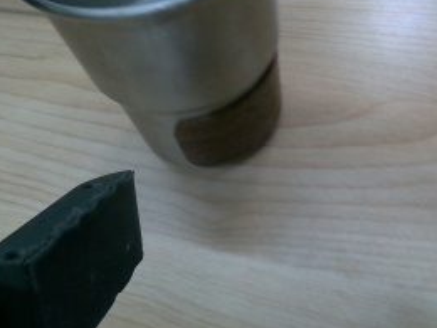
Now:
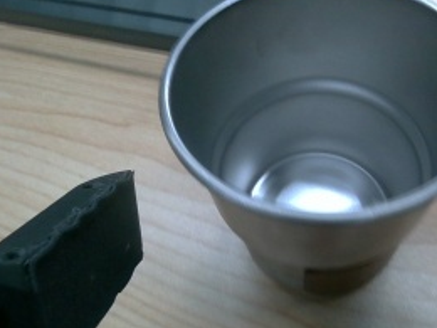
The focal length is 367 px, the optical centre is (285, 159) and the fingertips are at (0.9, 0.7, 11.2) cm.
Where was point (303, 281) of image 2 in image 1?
[180, 145]
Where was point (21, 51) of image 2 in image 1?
out of view
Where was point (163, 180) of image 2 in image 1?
[75, 99]
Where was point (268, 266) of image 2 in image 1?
[155, 139]
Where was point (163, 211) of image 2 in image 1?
[74, 122]
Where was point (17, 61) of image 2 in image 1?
out of view
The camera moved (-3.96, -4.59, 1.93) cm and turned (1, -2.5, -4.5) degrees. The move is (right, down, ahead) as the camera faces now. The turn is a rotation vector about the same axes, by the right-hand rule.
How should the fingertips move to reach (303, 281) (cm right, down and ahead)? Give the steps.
Match in image 1: (180, 145)
Lens distortion: small
Corrected for the turn = (180, 145) rotated by (-1, 2.5, 4.5) degrees = (198, 144)
Shift in y = 144 - 281 = -137 px
Pixels from centre = 144 - 159 = -15 px
Depth = (focal length × move down - pixels from centre × move ahead) / shift = (367 × (-4.59) - (-15) × 1.93) / (-137) = (-1684.53 - (-28.95)) / (-137) = -1655.58 / (-137) = 12.1 cm
Right of the camera = (x - centre x) × depth / focal length = (303 - 285) × 12.1 / 367 = 0.6 cm
Down from the camera = (y - centre y) × depth / focal length = (281 - 159) × 12.1 / 367 = 4.0 cm
Offset = (right, down, depth) - fingertips = (0.6, 4.0, 12.1) - (0.9, 0.7, 11.2) = (-0.3, 3.3, 0.9) cm
Between the fingers? no
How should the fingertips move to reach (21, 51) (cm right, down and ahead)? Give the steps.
Match in image 1: out of view, so can't triangulate
Depth ≈ 23.2 cm
Right of the camera ≈ -16.9 cm
Down from the camera ≈ -6.9 cm
Offset = (right, down, depth) - fingertips = (-16.9, -6.9, 23.2) - (0.9, 0.7, 11.2) = (-17.8, -7.6, 12.0) cm
Between the fingers? no
